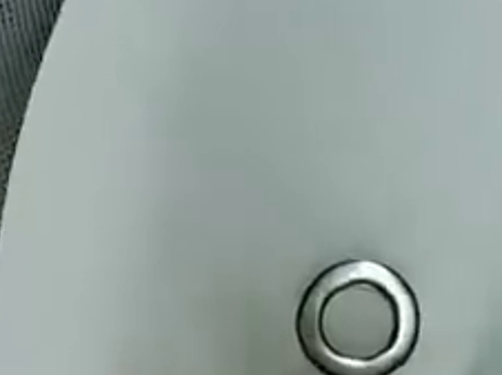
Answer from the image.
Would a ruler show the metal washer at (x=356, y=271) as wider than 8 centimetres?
no
